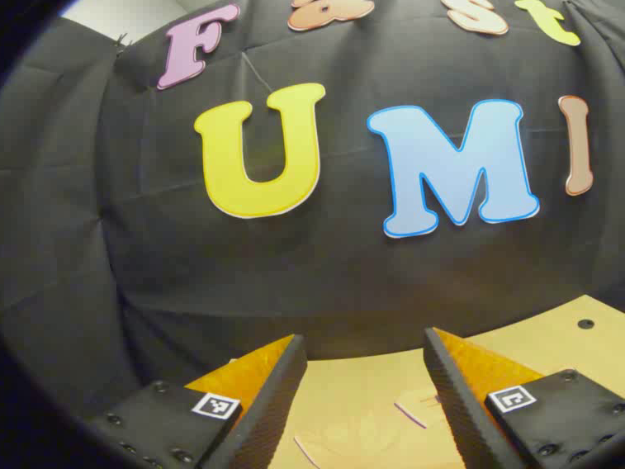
the surface at (546, 89) distance from viewpoint: 42.4 cm
range to the surface at (366, 247): 62.3 cm
the surface at (235, 176) depth from viewpoint: 66.6 cm
depth to the surface at (216, 254): 69.3 cm
estimated depth of the surface at (405, 351): 64.5 cm
estimated depth of the surface at (243, 128): 66.3 cm
straight-line distance the surface at (235, 176) to the surface at (366, 247): 39.6 cm
depth to the surface at (545, 215): 49.8 cm
